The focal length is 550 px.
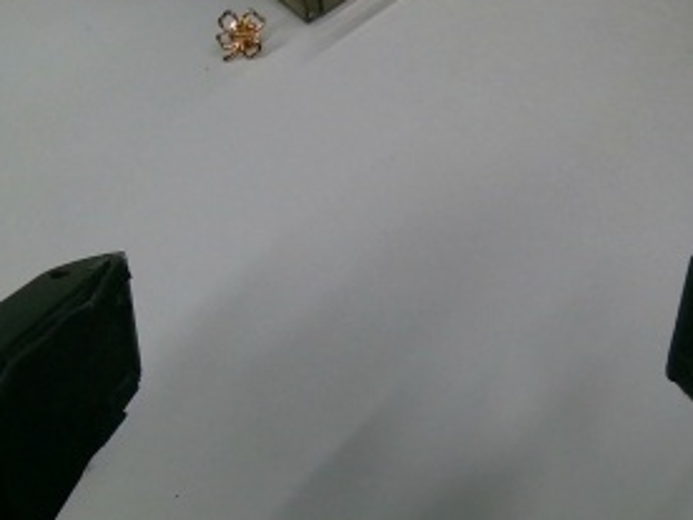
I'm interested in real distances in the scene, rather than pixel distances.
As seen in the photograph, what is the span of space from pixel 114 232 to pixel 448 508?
5.10 inches

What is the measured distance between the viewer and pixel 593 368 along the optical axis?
140 mm

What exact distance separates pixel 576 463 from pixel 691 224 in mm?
77

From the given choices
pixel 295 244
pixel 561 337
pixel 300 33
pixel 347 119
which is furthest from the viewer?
pixel 300 33

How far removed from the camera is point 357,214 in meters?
0.17

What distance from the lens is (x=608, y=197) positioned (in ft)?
0.53

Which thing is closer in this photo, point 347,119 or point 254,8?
point 347,119

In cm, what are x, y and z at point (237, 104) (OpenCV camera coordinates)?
(-3.9, -5.6, 19.8)

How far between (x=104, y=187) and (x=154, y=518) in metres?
0.11

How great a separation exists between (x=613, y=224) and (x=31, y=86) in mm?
216

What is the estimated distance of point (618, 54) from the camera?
0.612 ft

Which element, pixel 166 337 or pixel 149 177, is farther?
pixel 149 177

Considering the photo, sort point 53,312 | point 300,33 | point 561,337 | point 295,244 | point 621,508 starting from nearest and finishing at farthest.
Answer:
point 53,312
point 621,508
point 561,337
point 295,244
point 300,33

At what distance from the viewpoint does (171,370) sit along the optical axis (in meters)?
0.15

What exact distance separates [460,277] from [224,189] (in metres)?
0.08

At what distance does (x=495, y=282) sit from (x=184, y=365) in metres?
0.09

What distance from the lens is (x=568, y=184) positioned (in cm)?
16.6

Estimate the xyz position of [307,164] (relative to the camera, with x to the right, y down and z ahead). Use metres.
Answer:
(-0.013, -0.032, 0.182)

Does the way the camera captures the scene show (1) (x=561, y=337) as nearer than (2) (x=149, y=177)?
Yes

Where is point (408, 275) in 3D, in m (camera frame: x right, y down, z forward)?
(0.018, 0.004, 0.158)

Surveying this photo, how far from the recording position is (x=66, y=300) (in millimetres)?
73

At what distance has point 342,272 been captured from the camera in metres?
0.16

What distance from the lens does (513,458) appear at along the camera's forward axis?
132 millimetres
